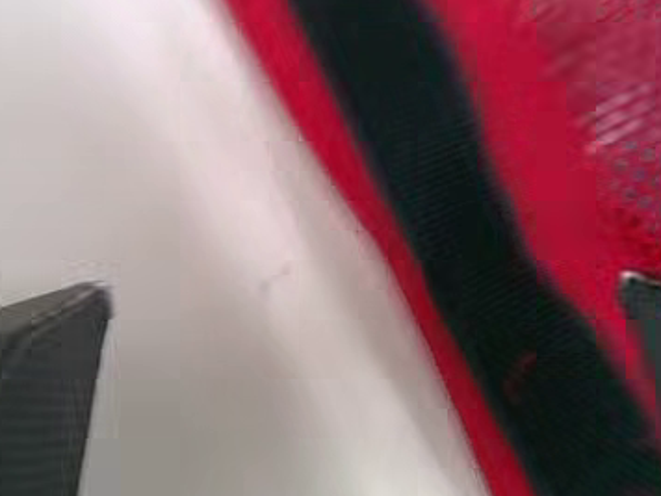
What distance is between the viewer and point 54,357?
7.8 cm

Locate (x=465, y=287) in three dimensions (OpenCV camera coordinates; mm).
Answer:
(23, 7, 125)

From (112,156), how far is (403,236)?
5.0 cm

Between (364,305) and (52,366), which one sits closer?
(52,366)

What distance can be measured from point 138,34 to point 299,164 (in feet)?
0.112

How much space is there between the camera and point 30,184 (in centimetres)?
10.8

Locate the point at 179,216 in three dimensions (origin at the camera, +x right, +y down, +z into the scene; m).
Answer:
(-0.024, -0.005, 0.114)

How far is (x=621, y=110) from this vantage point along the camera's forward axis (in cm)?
14.2

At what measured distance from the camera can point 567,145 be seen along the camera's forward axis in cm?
13.6

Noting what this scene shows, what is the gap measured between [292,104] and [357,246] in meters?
0.026

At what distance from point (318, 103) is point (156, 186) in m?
0.031

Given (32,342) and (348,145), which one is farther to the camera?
(348,145)

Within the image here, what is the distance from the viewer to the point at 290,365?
0.116 meters

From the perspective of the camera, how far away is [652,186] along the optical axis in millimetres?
141

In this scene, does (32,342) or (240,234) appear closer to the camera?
(32,342)

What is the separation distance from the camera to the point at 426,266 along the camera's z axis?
0.125 meters

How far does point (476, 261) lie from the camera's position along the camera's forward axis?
0.414ft

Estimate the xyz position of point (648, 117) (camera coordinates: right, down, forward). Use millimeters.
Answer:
(63, -26, 144)

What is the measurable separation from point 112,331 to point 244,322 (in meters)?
0.020

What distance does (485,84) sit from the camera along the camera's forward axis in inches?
5.23

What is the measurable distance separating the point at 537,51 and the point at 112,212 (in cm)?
8.4
